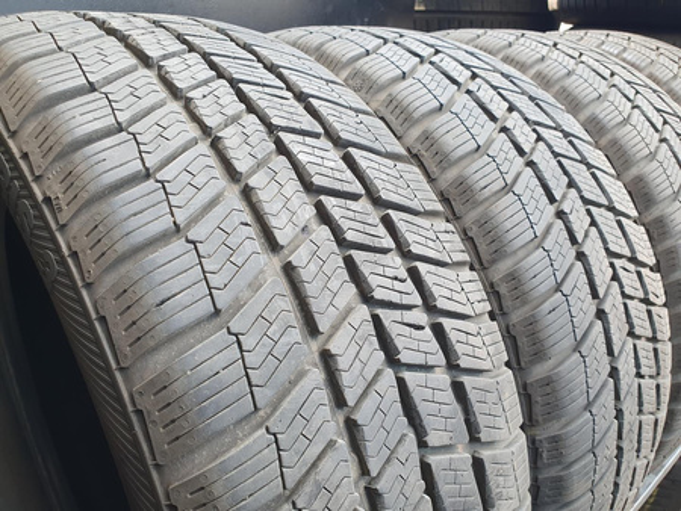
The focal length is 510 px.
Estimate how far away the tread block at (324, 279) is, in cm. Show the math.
Edges: (323, 226), (316, 334)
Real span ~ 4.7 cm
Span in pixels = sqrt((323 - 316)**2 + (334 - 226)**2) = 108 px
Depth = focal length * real span / span in pixels = 510 * 4.7 / 108 = 22.2 cm
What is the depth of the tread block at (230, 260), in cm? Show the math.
Edges: (231, 195), (217, 310)
Real span ~ 4.6 cm
Span in pixels = sqrt((231 - 217)**2 + (310 - 195)**2) = 116 px
Depth = focal length * real span / span in pixels = 510 * 4.6 / 116 = 20.2 cm
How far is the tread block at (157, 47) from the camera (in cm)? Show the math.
Edges: (128, 47), (185, 47)
Real span ~ 3.1 cm
Span in pixels = 185 - 128 = 57 px
Depth = focal length * real span / span in pixels = 510 * 3.1 / 57 = 27.7 cm
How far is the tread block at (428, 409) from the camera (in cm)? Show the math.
Edges: (419, 372), (446, 446)
Real span ~ 3.6 cm
Span in pixels = sqrt((446 - 419)**2 + (446 - 372)**2) = 79 px
Depth = focal length * real span / span in pixels = 510 * 3.6 / 79 = 23.2 cm
